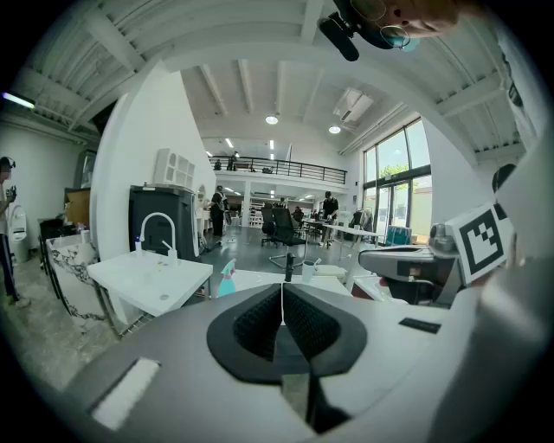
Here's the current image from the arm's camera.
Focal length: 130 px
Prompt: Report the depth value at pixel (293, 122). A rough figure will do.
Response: Roughly 18 feet from the viewpoint.

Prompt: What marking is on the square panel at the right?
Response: It has a blocky black-and-white marker pattern, like a fiducial tag.

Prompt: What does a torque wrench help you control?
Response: How tightly a fastener is turned

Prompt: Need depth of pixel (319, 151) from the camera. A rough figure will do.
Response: 20 feet, roughly.

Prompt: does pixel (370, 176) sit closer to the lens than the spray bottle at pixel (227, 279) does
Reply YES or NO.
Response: NO.

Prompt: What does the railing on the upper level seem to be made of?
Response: Dark metal

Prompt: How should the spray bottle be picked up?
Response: Upright, without squeezing the trigger

